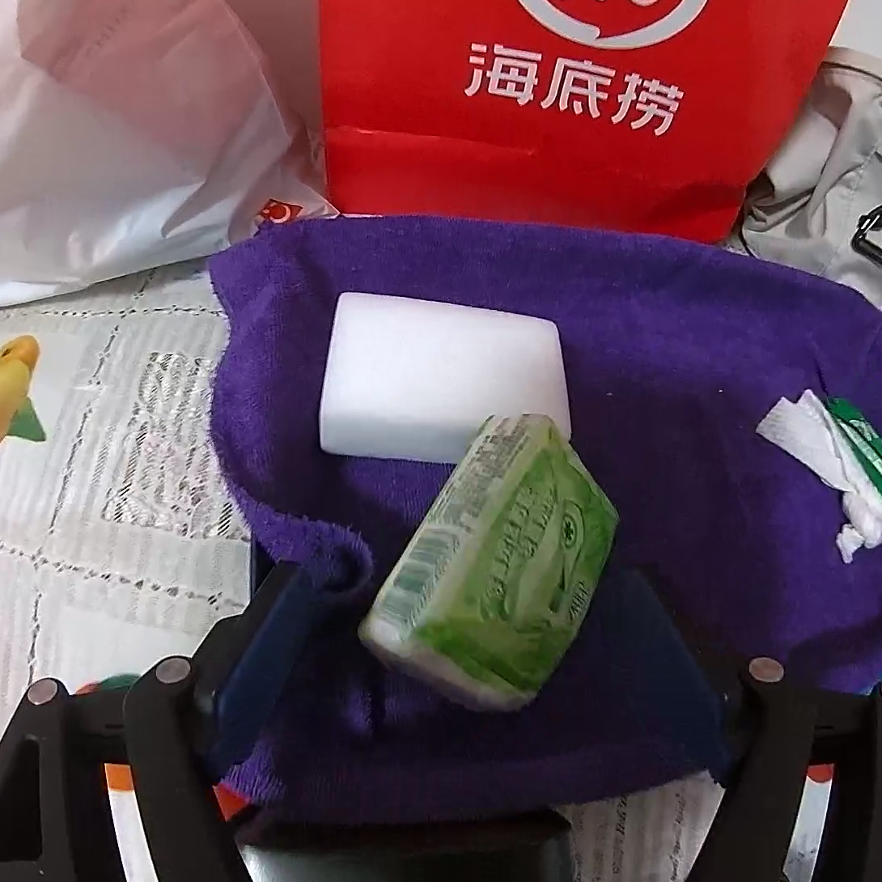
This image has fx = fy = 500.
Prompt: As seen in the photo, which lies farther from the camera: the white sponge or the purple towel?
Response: the purple towel

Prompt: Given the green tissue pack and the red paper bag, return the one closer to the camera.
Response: the green tissue pack

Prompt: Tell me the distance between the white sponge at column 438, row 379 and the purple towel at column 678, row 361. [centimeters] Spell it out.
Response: thirteen centimetres

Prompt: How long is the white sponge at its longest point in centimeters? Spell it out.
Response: eight centimetres

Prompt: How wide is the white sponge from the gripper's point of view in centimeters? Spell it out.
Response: five centimetres

